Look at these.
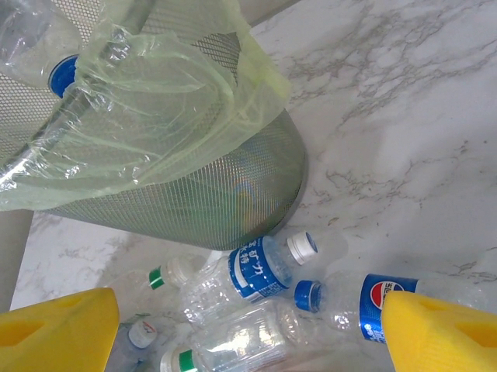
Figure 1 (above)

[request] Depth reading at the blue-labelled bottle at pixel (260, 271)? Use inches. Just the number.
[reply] 12.1
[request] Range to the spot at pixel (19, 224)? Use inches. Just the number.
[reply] 29.4
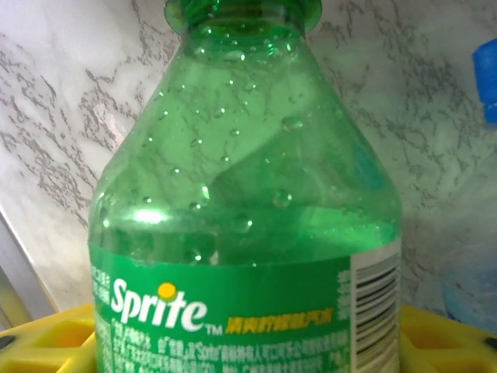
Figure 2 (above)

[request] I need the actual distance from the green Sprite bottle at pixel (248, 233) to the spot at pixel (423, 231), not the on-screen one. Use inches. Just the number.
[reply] 3.0
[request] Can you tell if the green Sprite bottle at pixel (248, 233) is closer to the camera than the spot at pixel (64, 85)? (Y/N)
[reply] Y
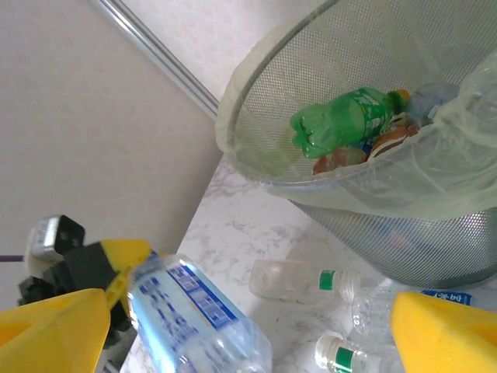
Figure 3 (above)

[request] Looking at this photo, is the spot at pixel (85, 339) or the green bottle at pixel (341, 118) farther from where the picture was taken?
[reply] green bottle at pixel (341, 118)
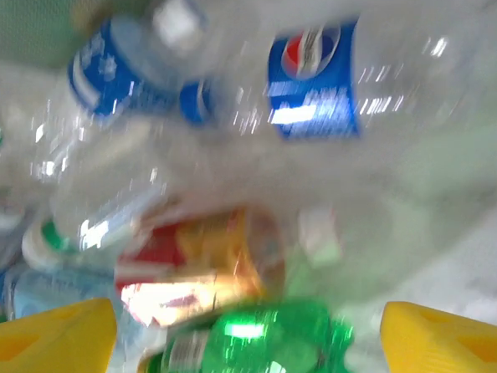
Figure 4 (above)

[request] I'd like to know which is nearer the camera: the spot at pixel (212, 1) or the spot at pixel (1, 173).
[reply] spot at pixel (212, 1)
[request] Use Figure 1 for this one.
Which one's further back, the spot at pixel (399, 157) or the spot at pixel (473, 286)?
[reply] spot at pixel (399, 157)
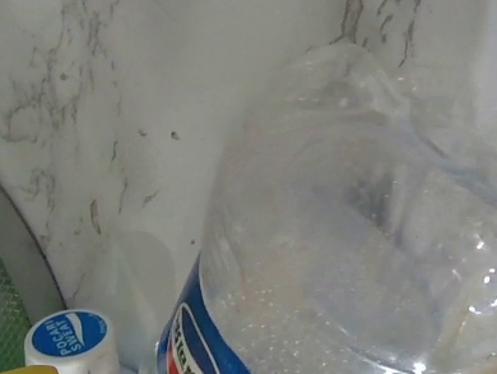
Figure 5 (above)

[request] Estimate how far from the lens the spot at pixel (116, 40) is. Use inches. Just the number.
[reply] 6.6
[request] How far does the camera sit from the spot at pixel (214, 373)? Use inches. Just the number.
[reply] 3.7
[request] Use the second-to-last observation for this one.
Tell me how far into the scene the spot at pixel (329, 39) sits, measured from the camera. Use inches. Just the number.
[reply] 5.8
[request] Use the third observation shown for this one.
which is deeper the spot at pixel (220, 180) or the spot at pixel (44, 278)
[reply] spot at pixel (220, 180)
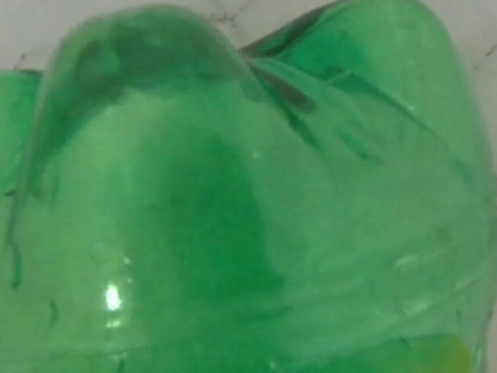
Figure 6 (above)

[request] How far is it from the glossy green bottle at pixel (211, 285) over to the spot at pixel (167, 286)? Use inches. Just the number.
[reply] 0.2
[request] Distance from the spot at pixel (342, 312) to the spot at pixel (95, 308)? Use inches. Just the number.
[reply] 1.0
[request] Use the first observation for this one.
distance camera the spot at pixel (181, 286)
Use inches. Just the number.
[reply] 15.6
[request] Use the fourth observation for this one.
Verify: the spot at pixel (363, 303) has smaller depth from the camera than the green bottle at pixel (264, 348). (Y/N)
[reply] N
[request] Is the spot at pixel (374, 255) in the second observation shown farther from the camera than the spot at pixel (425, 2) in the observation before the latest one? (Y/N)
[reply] N
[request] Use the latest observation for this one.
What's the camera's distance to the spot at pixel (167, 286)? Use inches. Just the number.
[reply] 2.5
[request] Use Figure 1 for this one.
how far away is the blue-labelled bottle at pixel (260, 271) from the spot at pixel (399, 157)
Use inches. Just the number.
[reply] 7.8
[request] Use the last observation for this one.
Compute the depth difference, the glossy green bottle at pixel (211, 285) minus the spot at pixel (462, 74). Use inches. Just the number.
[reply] -1.2
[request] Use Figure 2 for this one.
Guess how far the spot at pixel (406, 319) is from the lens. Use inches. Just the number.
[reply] 2.8
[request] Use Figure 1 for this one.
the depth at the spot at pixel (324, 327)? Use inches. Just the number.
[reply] 12.4
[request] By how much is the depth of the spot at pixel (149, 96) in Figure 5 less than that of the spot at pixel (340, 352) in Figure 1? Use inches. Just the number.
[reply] 5.2
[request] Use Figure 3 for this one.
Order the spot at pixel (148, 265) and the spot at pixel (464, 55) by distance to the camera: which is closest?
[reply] spot at pixel (148, 265)
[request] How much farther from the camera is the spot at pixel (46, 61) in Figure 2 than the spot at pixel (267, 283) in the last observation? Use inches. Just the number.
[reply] 0.9
